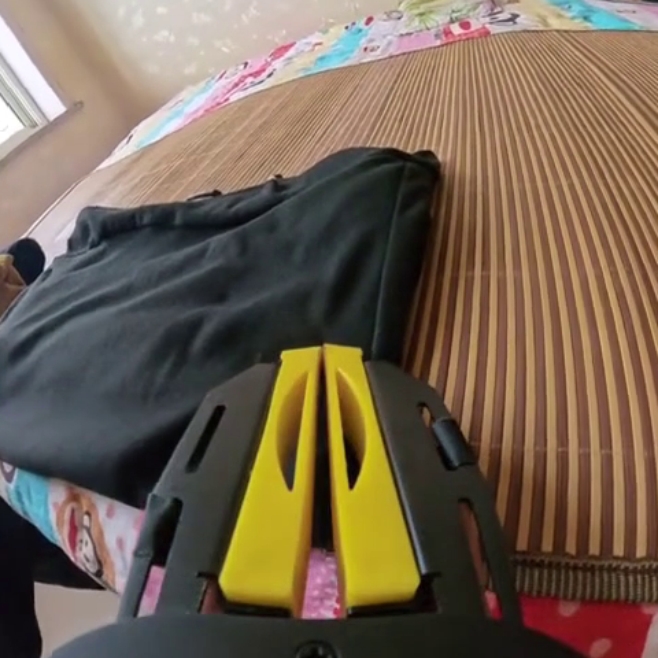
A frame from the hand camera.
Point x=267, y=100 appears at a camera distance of 74cm.
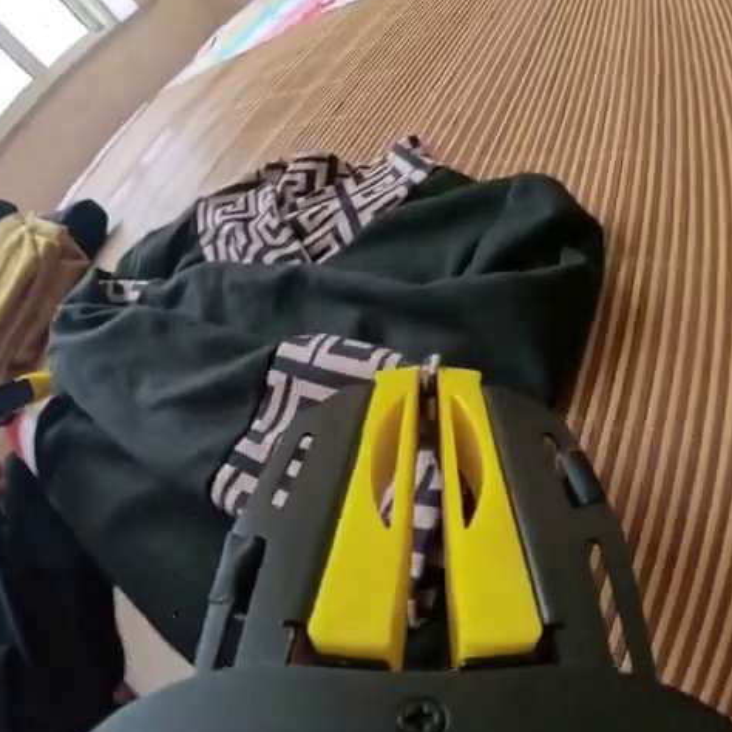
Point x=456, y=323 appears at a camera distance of 21cm.
